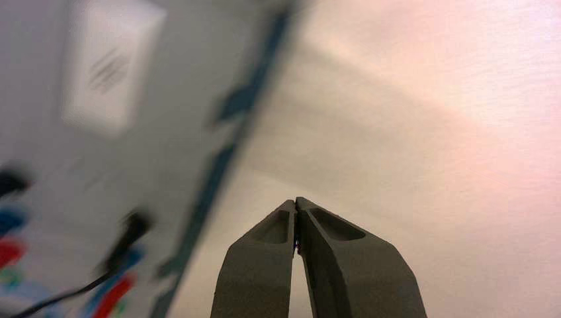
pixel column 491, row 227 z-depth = 0.261 m
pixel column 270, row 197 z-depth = 0.237 m
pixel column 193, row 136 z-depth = 0.211 m
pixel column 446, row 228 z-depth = 0.259 m
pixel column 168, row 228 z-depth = 0.247 m
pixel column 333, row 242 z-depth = 0.087 m
